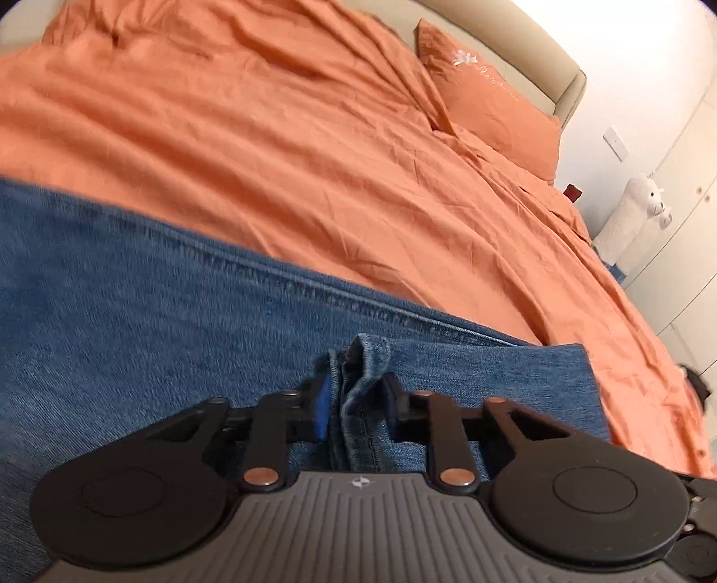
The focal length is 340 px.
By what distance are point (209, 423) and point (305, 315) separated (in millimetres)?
98

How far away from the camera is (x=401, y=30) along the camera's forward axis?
2.502 feet

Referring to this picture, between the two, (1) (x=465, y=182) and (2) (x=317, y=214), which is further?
(1) (x=465, y=182)

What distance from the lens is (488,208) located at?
450 millimetres

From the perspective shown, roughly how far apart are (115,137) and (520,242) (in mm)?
492

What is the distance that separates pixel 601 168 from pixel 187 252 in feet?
7.086

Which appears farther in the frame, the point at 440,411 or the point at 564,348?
the point at 564,348

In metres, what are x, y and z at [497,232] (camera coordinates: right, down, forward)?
(0.166, -0.082, 0.375)

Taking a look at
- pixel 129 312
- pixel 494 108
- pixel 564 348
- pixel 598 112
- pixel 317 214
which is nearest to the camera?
pixel 129 312

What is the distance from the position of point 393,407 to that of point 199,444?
0.063 meters

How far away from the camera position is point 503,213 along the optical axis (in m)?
0.505

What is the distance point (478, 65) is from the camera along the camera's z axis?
0.772 m

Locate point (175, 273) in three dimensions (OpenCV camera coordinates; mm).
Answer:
(-90, -13, 146)

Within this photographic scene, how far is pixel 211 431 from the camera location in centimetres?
7.4

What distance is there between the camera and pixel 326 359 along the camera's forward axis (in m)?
0.158

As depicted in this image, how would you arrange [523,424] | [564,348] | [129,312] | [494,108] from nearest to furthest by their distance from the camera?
[523,424]
[129,312]
[564,348]
[494,108]

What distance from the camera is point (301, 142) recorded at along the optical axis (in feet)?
0.980

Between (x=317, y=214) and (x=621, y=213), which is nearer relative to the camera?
(x=317, y=214)

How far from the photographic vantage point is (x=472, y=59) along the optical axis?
30.03 inches

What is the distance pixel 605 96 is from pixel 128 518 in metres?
2.019

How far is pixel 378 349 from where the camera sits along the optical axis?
0.149 m

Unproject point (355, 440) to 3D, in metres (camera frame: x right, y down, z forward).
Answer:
(-0.002, 0.057, 0.127)

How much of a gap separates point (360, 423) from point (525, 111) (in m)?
1.145
